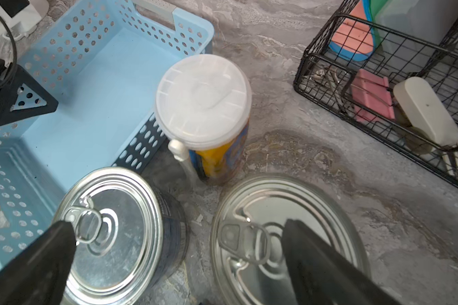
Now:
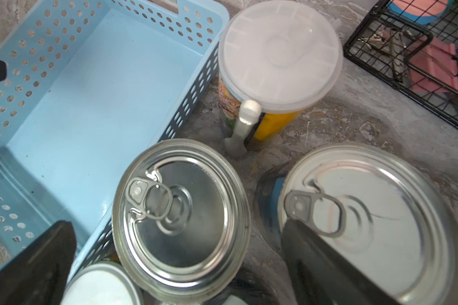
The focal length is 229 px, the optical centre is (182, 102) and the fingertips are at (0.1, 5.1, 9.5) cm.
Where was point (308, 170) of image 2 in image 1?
[238, 200]
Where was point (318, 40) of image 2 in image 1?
[232, 86]
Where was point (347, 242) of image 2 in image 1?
[272, 269]
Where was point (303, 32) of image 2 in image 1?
[222, 79]
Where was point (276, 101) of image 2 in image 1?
[196, 140]
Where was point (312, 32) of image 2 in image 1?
[229, 78]
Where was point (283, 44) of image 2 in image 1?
[205, 90]
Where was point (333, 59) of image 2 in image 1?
[242, 102]
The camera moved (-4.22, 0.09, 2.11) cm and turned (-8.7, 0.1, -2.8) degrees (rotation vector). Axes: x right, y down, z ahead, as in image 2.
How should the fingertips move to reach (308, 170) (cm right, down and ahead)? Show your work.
In image 1: (238, 200)
Lens distortion: small
With the camera's turn undone = (238, 200) rotated by (8.7, -0.1, 2.8) degrees = (231, 163)
Shift in x = 231 − 308 = -77 px
Pixels from centre = 231 − 182 = 49 px
Depth = (focal length × move right − pixels from centre × move ahead) / shift = (229 × (-4.22) − 49 × 2.11) / (-77) = (-966.38 − 103.39) / (-77) = -1069.77 / (-77) = 13.9 cm
Right of the camera ≈ 7.7 cm
Down from the camera ≈ 3.8 cm
Offset = (right, down, depth) − fingertips = (7.7, 3.8, 13.9) − (0.1, 5.1, 9.5) = (7.6, -1.3, 4.4) cm
Is that point where the fingertips would close? no
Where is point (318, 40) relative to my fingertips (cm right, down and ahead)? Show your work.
In image 1: (232, 86)
Lens distortion: small
With the camera's turn undone = (232, 86) rotated by (8.7, -0.1, 2.8) degrees = (234, 53)
Shift in x = 234 − 318 = -84 px
Pixels from centre = 234 − 182 = 52 px
Depth = (focal length × move right − pixels from centre × move ahead) / shift = (229 × (-4.22) − 52 × 2.11) / (-84) = (-966.38 − 109.72) / (-84) = -1076.1 / (-84) = 12.8 cm
Right of the camera ≈ 7.6 cm
Down from the camera ≈ -3.3 cm
Offset = (right, down, depth) − fingertips = (7.6, -3.3, 12.8) − (0.1, 5.1, 9.5) = (7.5, -8.4, 3.3) cm
Is that point where the fingertips would close? no
